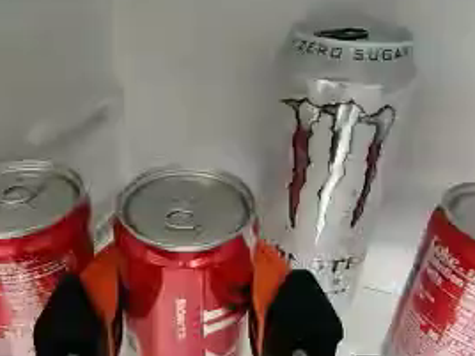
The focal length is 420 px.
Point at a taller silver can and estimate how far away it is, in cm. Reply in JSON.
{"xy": [348, 71], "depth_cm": 17.7}
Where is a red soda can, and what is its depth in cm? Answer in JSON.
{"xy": [186, 222], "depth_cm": 14.1}
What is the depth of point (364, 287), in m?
0.281
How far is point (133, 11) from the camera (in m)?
0.265
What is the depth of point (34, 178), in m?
0.181
